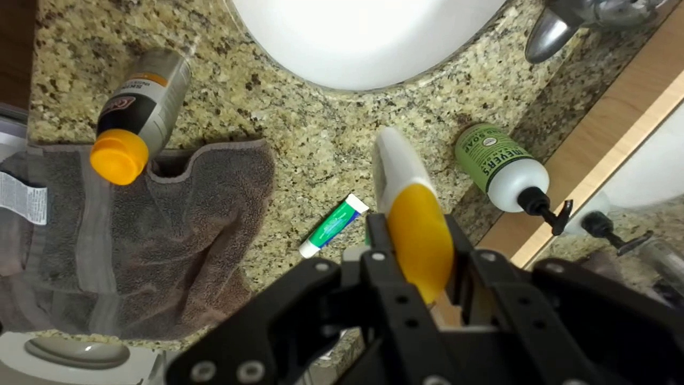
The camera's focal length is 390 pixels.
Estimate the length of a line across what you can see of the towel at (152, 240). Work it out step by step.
Actual size ≈ 26.6 cm
Opposite edges: (23, 240), (251, 240)
Apparent size = 251 − 23 = 228 px
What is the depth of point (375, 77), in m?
0.467
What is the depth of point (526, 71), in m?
0.494
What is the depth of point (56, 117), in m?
0.424
